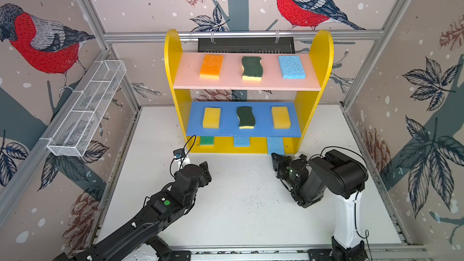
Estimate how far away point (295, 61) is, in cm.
79.5
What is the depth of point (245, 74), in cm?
73.7
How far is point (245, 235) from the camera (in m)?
0.817
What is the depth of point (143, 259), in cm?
59.4
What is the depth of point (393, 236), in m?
0.803
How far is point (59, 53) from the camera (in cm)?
73.8
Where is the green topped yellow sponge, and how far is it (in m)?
(205, 140), 1.040 m
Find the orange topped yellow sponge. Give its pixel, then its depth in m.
(211, 64), 0.768 m
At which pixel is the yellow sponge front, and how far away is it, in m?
(281, 120), 0.950 m
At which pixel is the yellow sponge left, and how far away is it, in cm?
(211, 119), 95.3 cm
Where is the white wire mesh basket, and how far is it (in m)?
(75, 133), 0.721 m
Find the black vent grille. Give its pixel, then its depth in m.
(245, 45), 0.938 m
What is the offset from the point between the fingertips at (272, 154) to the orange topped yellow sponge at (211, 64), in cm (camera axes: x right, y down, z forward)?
-25.5, -34.8, -23.5
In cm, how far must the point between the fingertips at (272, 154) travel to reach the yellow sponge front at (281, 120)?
16.9
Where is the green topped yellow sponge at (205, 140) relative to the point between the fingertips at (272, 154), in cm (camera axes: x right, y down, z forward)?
-30.8, -6.1, 3.7
